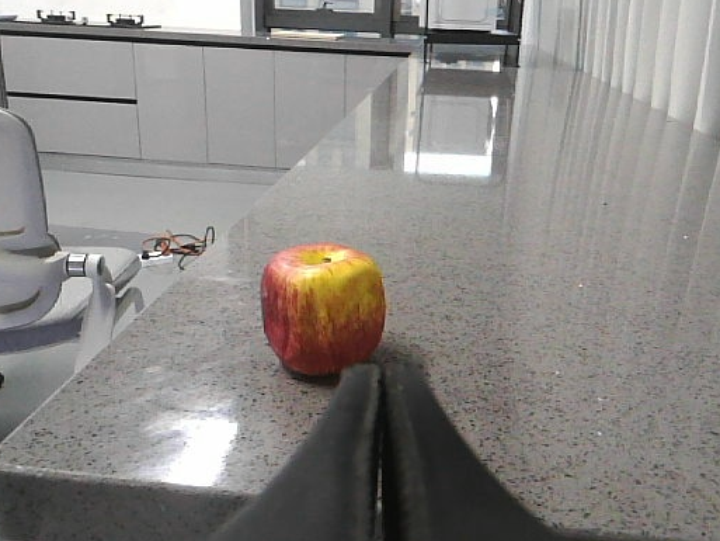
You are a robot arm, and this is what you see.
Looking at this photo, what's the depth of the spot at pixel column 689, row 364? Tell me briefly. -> The spot at pixel column 689, row 364 sits 42.0 centimetres from the camera.
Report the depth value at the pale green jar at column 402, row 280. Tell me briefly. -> I don't see the pale green jar anywhere in the frame.
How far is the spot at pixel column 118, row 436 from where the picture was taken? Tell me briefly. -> In camera coordinates, the spot at pixel column 118, row 436 has a depth of 34.1 centimetres.
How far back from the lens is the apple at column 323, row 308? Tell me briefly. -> The range from the camera to the apple at column 323, row 308 is 36.8 centimetres.
